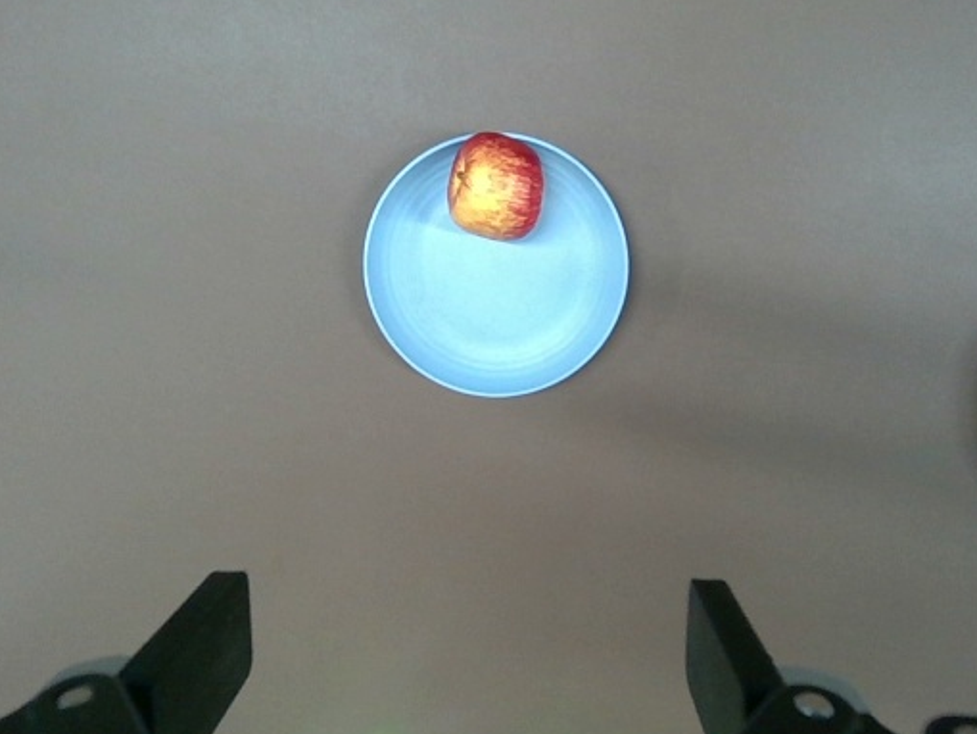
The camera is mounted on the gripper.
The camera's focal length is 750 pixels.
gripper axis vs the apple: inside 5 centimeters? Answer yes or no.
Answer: No.
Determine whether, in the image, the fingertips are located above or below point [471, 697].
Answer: Above.
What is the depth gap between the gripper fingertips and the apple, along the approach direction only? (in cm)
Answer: ~35.9 centimeters.
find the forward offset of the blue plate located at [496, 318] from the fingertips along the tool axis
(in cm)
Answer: ~43.3 centimeters.
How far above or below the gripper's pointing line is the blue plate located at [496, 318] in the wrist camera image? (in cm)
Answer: 4.3 centimeters up.
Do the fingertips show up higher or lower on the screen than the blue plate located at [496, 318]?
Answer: Lower.
